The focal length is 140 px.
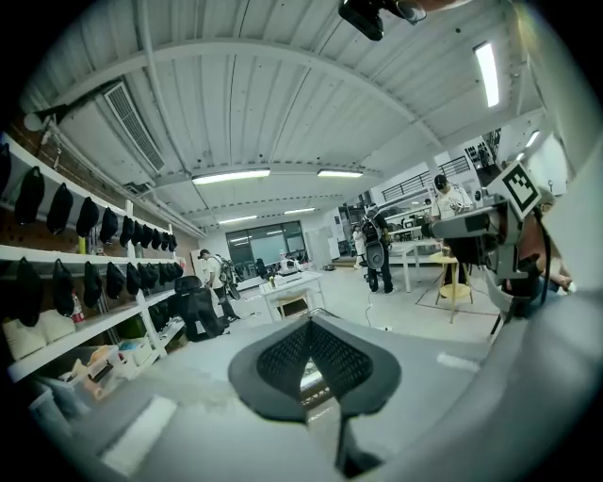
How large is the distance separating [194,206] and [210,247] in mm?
1706

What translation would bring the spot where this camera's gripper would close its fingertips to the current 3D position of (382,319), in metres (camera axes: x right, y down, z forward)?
(0.978, 0.894, 1.435)

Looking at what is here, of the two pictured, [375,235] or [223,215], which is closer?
[375,235]

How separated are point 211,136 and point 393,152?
11.558 ft

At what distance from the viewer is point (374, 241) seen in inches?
78.69

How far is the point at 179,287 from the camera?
4.012 feet

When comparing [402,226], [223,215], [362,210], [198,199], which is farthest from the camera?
[362,210]

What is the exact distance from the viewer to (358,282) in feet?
10.224

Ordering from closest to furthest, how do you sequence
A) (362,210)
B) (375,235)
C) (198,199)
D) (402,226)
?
(375,235) → (198,199) → (402,226) → (362,210)

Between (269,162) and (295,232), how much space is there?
2.803m

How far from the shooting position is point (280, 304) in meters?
1.571

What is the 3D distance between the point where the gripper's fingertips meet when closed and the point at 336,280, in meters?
3.930

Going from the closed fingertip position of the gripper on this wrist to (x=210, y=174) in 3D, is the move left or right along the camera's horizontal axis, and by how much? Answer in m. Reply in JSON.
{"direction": "left", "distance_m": 1.338}

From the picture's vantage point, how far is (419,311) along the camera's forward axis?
139.5 cm

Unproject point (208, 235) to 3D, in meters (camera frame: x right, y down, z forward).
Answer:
(-3.268, -0.320, 4.305)

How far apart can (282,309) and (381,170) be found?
13.838 ft

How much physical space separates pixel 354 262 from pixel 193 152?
4993 mm

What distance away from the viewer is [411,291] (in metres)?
1.930

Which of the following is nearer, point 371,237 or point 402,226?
point 371,237

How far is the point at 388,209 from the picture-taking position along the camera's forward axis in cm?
323.0

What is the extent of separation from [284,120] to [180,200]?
2761 millimetres

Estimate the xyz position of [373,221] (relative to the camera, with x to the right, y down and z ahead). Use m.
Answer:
(1.025, -0.348, 1.959)

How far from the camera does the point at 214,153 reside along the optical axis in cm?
170.1

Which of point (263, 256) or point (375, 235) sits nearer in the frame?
point (375, 235)

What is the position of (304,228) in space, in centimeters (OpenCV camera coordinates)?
(1.8, -59.0, 491.7)

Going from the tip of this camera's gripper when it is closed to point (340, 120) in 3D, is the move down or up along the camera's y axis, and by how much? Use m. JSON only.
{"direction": "up", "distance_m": 1.868}

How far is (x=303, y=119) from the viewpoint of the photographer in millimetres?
1532
